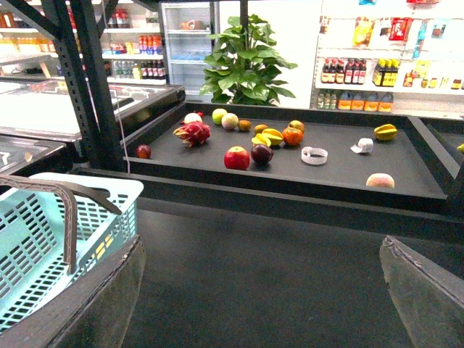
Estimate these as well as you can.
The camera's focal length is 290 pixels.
| the basket at (38, 268) side-to-side offset (millimeters; count right as positive) | -47 |
